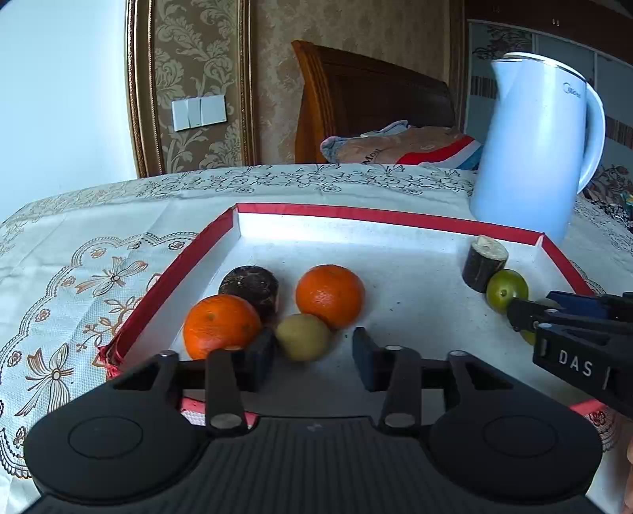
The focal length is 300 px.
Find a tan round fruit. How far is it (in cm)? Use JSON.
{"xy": [304, 336], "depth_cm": 15.2}
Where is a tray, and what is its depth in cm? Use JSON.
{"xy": [407, 259], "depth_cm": 25.0}
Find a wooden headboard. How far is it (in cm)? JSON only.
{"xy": [352, 93], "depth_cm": 112.0}
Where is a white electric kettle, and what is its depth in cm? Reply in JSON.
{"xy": [537, 159], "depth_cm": 25.1}
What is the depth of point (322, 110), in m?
1.00
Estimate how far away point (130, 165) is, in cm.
67.2
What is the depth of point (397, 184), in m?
0.44
